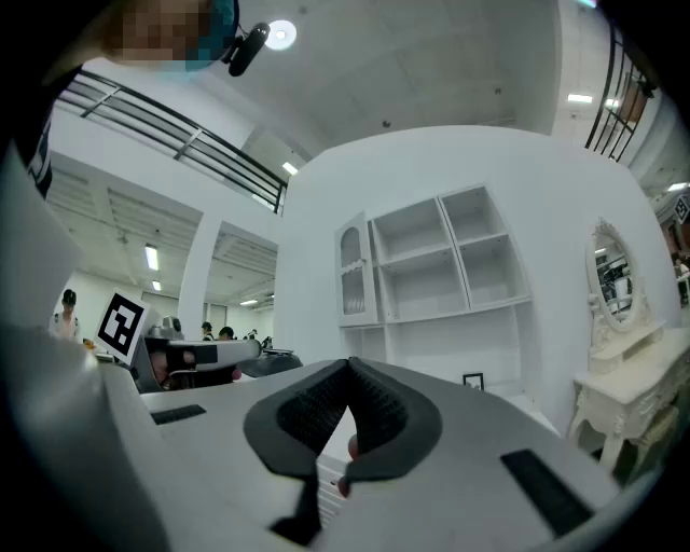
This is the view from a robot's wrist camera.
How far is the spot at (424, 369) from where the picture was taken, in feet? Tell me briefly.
Estimated at 2.8ft.
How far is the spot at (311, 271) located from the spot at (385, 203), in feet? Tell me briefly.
Straight line: 3.2ft.
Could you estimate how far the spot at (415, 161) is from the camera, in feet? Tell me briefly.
I'd estimate 4.2ft.
